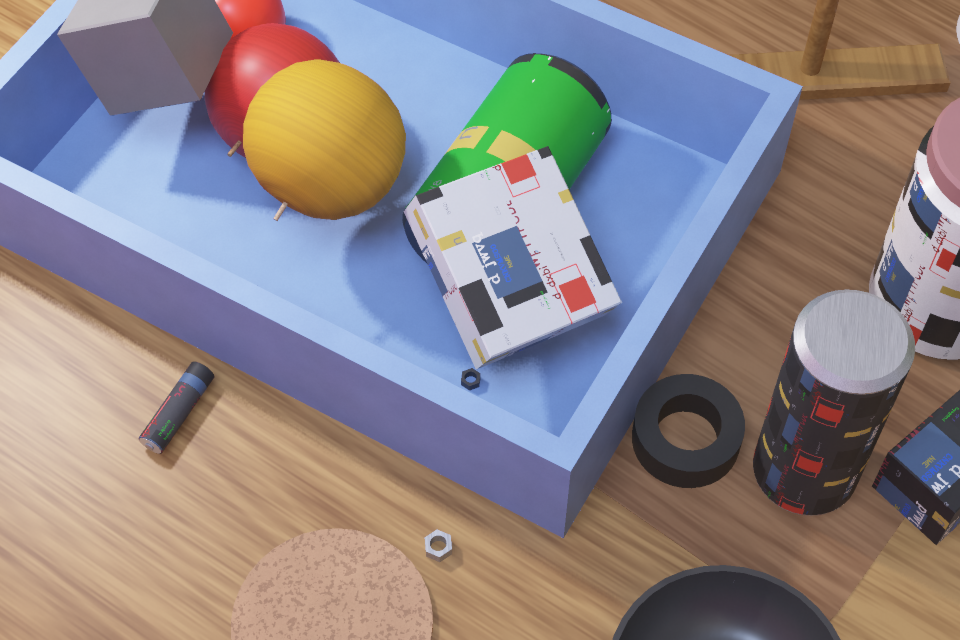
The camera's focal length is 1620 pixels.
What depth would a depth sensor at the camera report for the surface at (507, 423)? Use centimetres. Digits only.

75.2

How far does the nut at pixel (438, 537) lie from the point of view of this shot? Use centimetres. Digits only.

79.9

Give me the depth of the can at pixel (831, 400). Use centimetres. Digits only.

70.7

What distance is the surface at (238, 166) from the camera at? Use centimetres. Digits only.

91.9

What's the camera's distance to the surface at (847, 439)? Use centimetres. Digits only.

73.4

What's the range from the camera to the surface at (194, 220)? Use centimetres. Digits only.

89.9

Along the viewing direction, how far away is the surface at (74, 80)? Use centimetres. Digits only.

91.5

